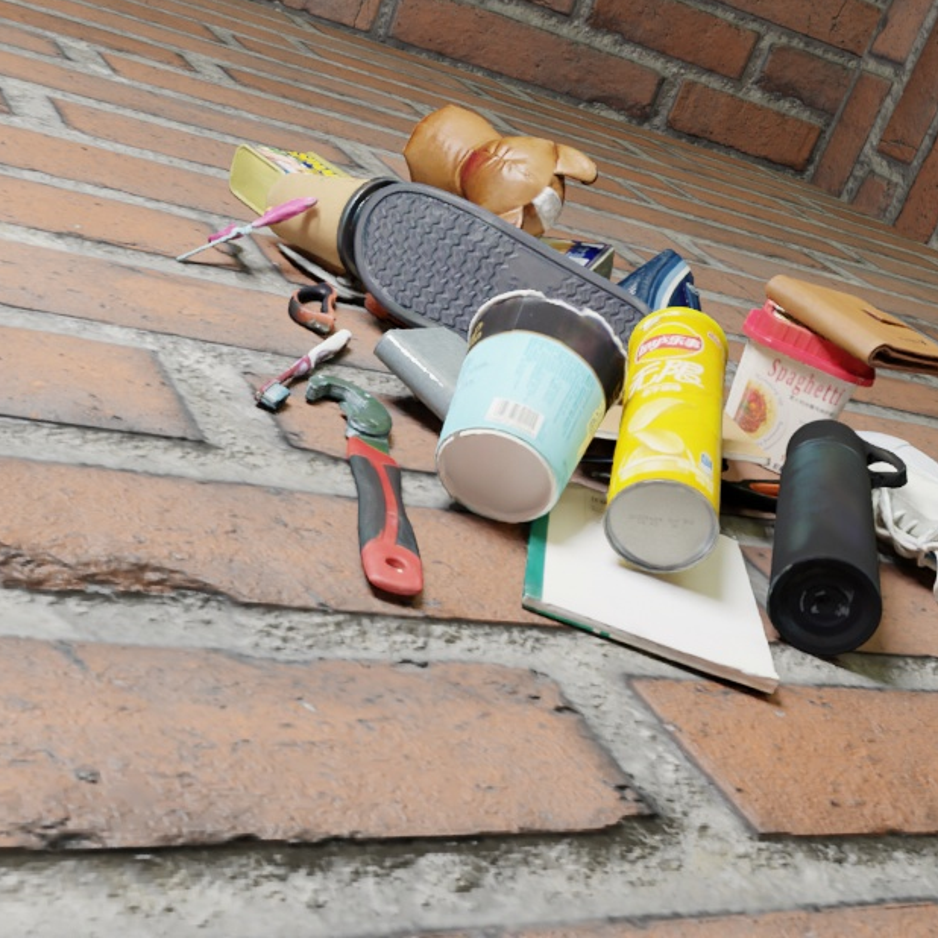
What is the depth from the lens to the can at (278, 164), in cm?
136.2
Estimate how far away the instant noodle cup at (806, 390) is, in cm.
119.0
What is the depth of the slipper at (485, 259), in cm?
113.5
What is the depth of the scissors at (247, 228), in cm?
114.6
